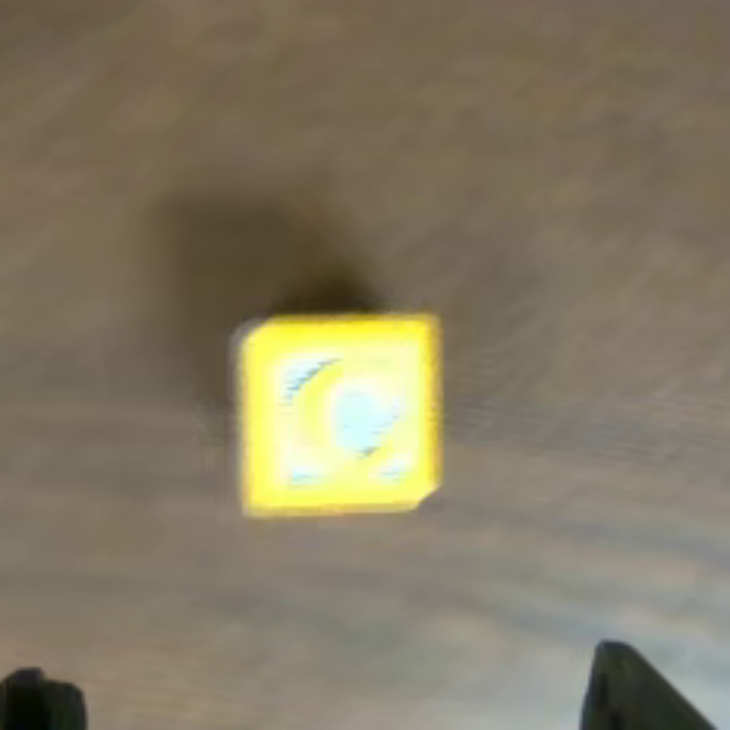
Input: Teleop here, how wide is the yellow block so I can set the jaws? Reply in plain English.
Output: Around 3.3 centimeters, I'd say.
